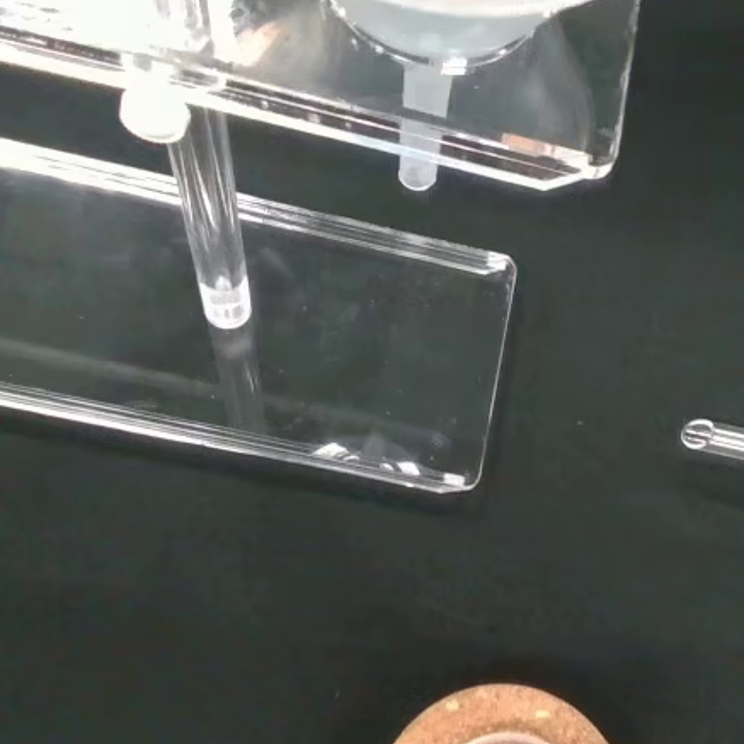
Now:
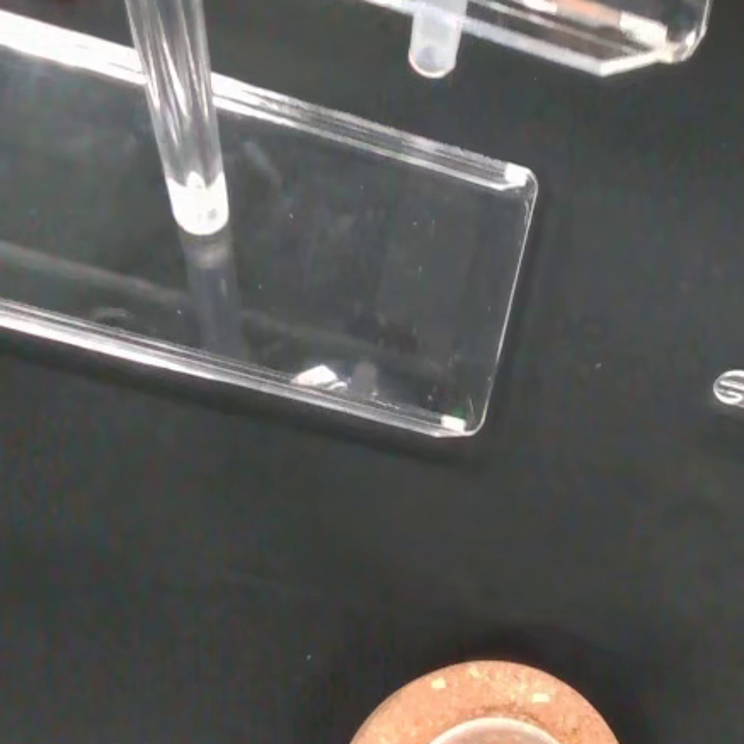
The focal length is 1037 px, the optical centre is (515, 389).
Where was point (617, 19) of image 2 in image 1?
[551, 151]
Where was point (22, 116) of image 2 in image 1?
[70, 237]
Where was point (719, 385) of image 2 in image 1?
[685, 433]
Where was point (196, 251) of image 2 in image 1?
[224, 343]
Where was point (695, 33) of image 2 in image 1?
[610, 156]
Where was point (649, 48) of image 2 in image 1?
[576, 170]
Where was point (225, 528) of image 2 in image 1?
[259, 582]
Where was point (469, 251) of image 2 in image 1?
[459, 329]
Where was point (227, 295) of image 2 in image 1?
[251, 381]
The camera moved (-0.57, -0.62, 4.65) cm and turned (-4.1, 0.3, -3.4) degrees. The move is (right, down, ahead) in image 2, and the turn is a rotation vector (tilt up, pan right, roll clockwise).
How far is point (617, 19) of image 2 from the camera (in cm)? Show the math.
Same point in image 1: (551, 151)
Lens distortion: small
Corrected for the turn = (551, 151) rotated by (4.1, -0.3, 3.4) degrees = (563, 74)
Parallax in y = 74 - 19 = 55 px
Pixels from centre = 74 - 389 = -315 px
Depth = (focal length * move down - pixels from centre * move ahead) / parallax = (1037 * (-0.62) - (-315) * 4.65) / 55 = (-642.94 - (-1464.75)) / 55 = 821.81 / 55 = 14.9 cm
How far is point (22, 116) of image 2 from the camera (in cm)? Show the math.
Same point in image 1: (70, 237)
Lens distortion: small
Corrected for the turn = (70, 237) rotated by (4.1, -0.3, 3.4) degrees = (69, 133)
Parallax in x = 69 - 22 = 47 px
Pixels from centre = 69 - 515 = -446 px
Depth = (focal length * move right - pixels from centre * move ahead) / parallax = (1037 * (-0.57) - (-446) * 4.65) / 47 = (-591.09 - (-2073.9)) / 47 = 1482.81 / 47 = 31.5 cm
